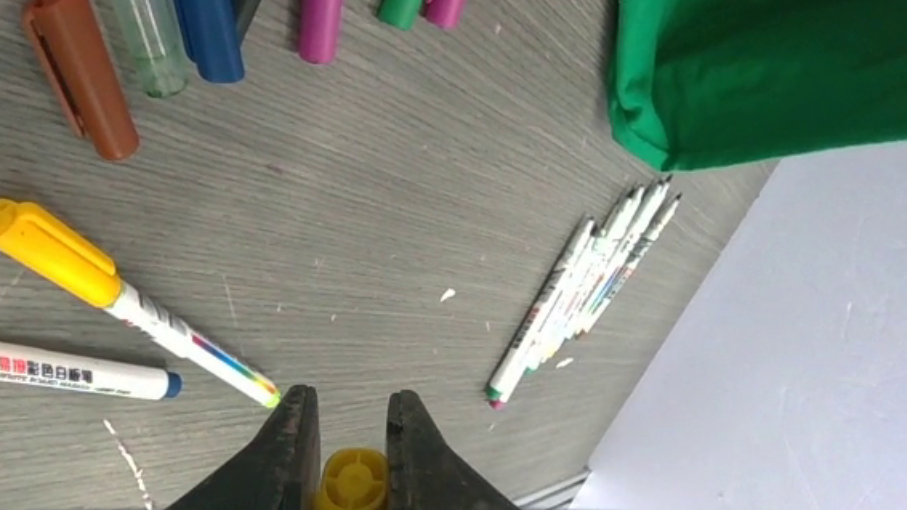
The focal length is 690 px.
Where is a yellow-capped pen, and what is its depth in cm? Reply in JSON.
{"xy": [20, 228], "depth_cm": 16.1}
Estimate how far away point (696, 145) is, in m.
0.351
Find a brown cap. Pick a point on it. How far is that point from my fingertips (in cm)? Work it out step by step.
Where the fingertips would meet: pixel (346, 400), depth ≈ 14.9 cm
Brown cap: pixel (61, 32), depth ≈ 14.5 cm
Forward = object depth - fingertip depth = 14.5 - 14.9 = -0.4 cm
Right of the fingertips ≈ -6.0 cm
Down from the fingertips ≈ -7.8 cm
Distance = √(forward² + right² + down²) = √((-0.4)² + (-6.0)² + (-7.8)²) = 9.8 cm
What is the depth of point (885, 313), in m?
0.663
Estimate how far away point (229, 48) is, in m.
0.165
